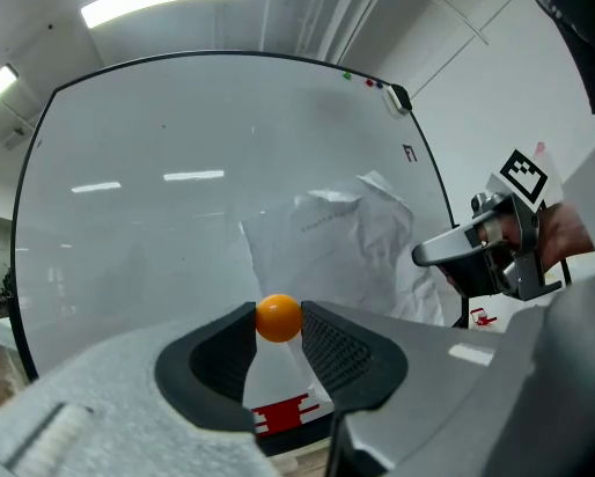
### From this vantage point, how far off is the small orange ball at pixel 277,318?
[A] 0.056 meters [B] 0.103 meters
[B]

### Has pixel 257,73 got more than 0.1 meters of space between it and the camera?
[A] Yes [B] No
[A]

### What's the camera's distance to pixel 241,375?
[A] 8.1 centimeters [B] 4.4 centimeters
[A]

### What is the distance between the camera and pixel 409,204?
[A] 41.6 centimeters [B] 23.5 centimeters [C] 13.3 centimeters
[A]

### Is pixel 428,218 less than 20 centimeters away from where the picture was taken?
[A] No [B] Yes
[A]

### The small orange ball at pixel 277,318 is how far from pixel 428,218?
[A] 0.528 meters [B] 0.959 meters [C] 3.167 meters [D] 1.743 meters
[A]

